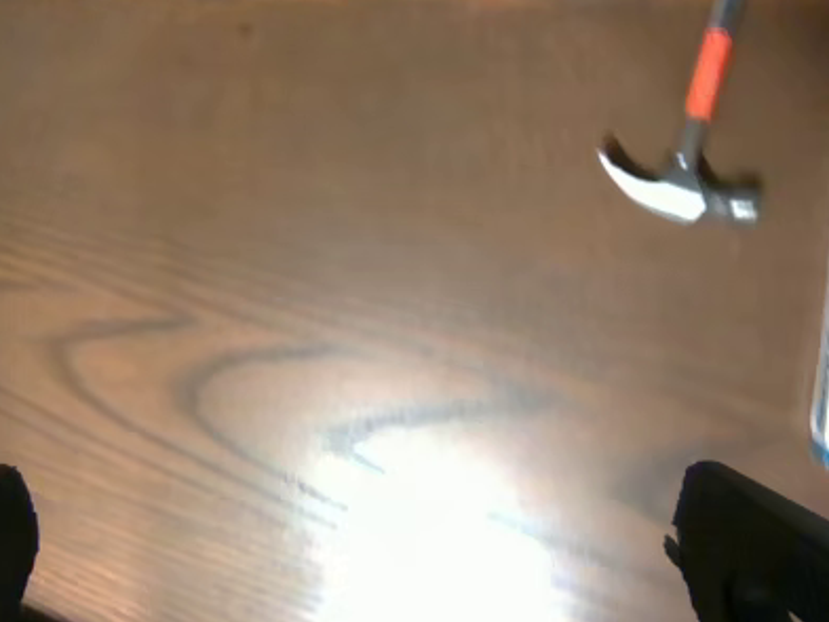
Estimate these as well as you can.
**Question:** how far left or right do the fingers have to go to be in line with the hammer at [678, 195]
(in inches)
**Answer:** From here, 5.6 inches right.

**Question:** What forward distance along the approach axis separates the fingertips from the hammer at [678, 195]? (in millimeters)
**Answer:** 206 millimeters from the fingertips.

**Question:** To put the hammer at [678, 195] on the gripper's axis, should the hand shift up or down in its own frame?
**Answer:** Move the gripper down.

